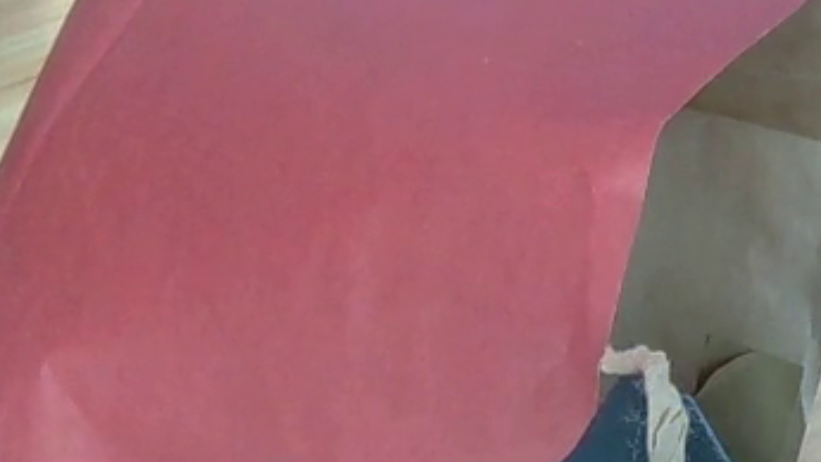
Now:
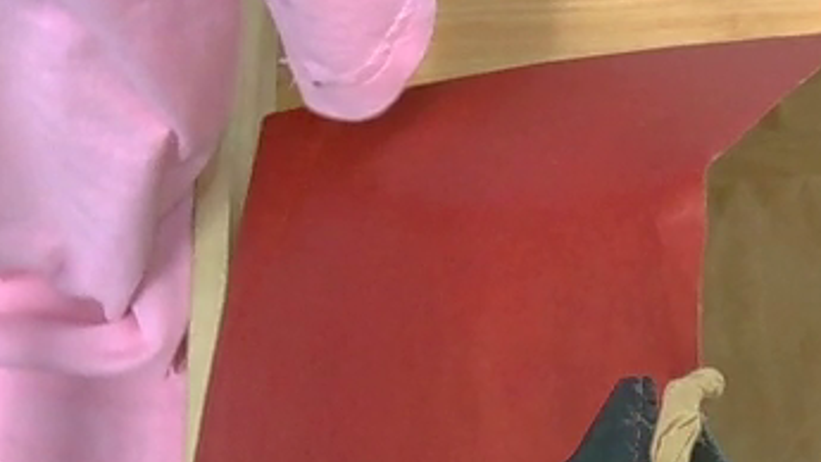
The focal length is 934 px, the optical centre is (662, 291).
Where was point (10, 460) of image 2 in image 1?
out of view
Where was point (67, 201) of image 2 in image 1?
out of view
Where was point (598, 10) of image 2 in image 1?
out of view
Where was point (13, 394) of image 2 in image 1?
out of view
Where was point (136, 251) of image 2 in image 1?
out of view
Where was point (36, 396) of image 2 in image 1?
out of view
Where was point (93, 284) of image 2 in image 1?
out of view
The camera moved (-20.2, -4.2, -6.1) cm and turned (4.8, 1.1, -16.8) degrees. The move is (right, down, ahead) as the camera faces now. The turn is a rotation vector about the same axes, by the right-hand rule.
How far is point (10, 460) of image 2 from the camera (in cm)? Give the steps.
Match in image 1: out of view, so can't triangulate
Estimated depth ≈ 43.0 cm
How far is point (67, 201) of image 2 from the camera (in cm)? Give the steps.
Match in image 1: out of view, so can't triangulate
Estimated depth ≈ 35.9 cm
